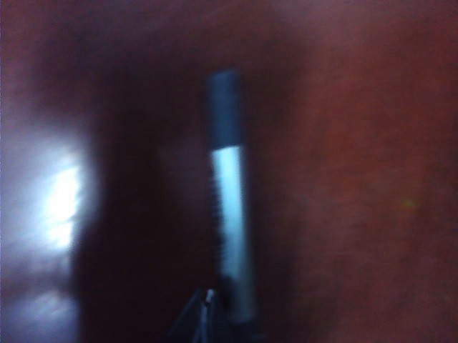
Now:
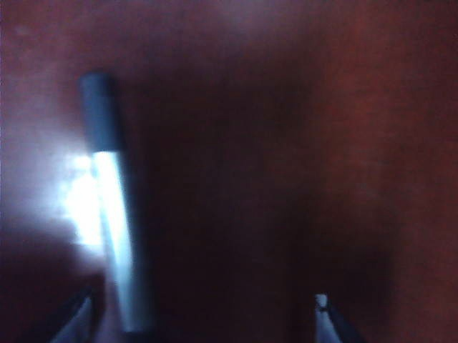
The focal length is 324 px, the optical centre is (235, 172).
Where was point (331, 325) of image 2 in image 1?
on the gripper
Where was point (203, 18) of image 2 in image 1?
[296, 13]
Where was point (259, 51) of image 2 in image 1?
[345, 47]
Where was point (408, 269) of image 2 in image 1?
out of view
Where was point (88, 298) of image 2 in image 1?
on the gripper
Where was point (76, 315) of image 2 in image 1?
on the gripper
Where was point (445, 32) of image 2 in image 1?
out of view
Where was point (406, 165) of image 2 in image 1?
out of view
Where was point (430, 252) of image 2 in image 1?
out of view
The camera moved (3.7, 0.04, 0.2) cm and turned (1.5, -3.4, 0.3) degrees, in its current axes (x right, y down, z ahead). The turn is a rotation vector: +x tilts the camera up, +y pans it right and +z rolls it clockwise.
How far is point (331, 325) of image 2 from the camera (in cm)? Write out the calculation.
Match in image 1: it moves with the camera, so can't triangulate
Depth ≈ 8.6 cm
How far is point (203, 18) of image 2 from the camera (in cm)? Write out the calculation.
Match in image 1: (296, 13)
Lens distortion: small
Without the rotation = (296, 13) rotated by (-1.5, 3.4, -0.3) degrees = (314, 21)
Parallax in x = 314 - 203 = 111 px
Pixels from centre = 314 - 235 = 79 px
Depth = (focal length * move right - pixels from centre * move ahead) / parallax = (324 * 3.7 - 79 * 0.2) / 111 = (1198.8 - 15.8) / 111 = 1183 / 111 = 10.7 cm
